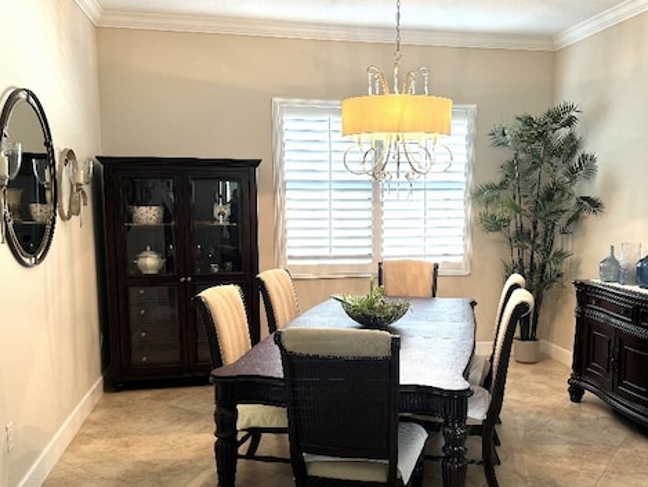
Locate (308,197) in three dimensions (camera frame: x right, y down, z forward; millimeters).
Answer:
(-126, -397, 5352)

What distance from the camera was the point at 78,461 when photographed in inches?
139

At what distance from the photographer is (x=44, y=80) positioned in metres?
3.63

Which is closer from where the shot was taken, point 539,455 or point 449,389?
point 449,389

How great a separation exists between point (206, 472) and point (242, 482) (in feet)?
0.81

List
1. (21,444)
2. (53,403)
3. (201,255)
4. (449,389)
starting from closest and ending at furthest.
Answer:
1. (449,389)
2. (21,444)
3. (53,403)
4. (201,255)

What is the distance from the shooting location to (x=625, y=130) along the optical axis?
4550 millimetres

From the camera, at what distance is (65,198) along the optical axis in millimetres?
3875

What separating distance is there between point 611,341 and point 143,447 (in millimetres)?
3066

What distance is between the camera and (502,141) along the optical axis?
535 centimetres

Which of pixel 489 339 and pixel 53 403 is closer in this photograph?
pixel 53 403

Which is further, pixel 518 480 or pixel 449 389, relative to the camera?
pixel 518 480

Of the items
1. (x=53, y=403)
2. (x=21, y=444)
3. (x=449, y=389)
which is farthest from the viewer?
(x=53, y=403)

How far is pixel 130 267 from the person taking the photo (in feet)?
15.7

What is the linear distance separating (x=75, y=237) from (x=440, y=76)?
3.31 metres

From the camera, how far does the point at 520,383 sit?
4.78m

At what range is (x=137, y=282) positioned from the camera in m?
4.78

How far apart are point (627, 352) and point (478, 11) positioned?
277cm

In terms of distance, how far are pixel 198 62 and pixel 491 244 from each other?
3.01m

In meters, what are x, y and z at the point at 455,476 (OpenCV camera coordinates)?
(0.51, 0.91, 2.32)

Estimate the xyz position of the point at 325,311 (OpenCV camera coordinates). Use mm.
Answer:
(11, 430, 3841)

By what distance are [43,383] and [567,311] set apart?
4.12 m

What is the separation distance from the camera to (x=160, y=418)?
421cm
